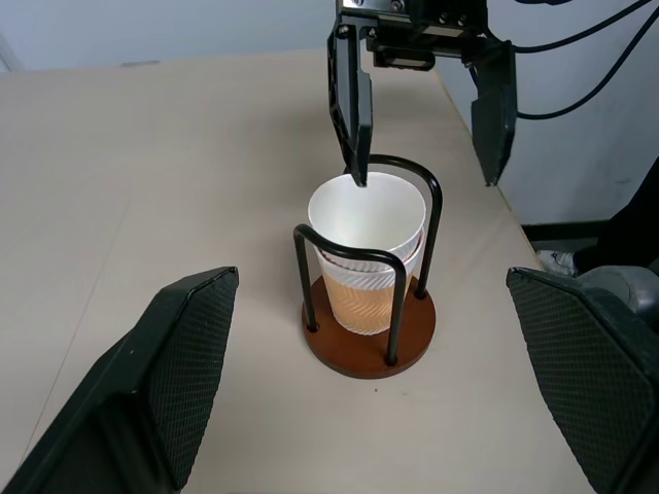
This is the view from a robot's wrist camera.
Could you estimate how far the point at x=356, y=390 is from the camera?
Approximately 28 centimetres
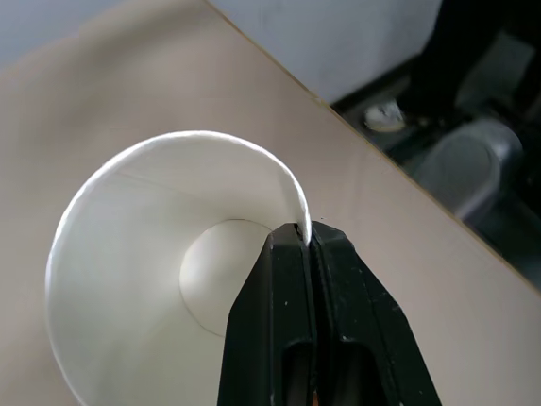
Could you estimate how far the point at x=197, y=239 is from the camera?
Approximately 15 centimetres
